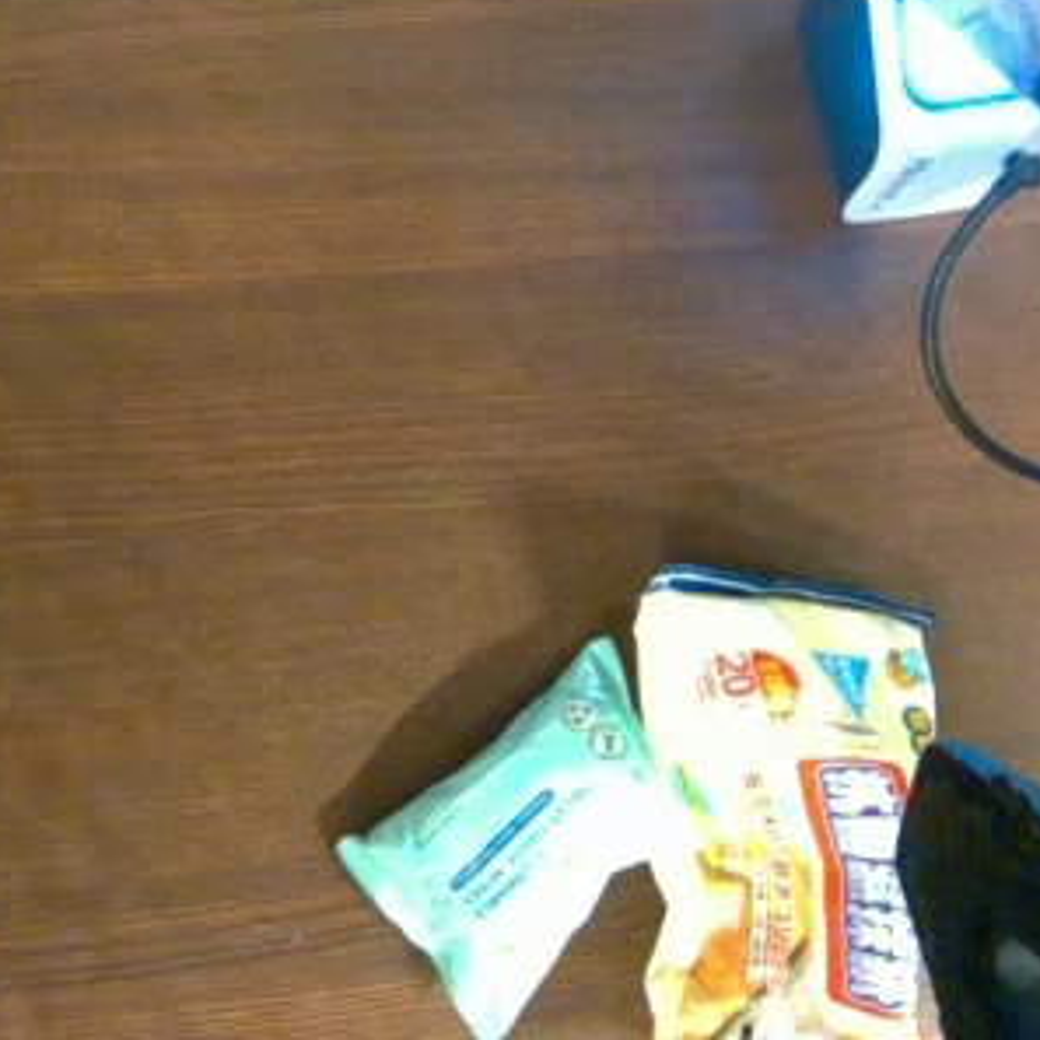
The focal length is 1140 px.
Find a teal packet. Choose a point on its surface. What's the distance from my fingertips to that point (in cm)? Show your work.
Where the fingertips would meet: at (341, 815), depth ≈ 9.5 cm
Teal packet: at (481, 866), depth ≈ 41.2 cm
Forward = object depth − fingertip depth = 41.2 − 9.5 = 31.7 cm
Right of the fingertips ≈ 4.8 cm
Down from the fingertips ≈ 13.1 cm
Total distance = √(forward² + right² + down²) = √(31.7² + 4.8² + 13.1²) = 34.6 cm
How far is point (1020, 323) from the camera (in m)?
0.51
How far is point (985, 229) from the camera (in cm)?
52.1
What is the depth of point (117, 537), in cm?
45.8
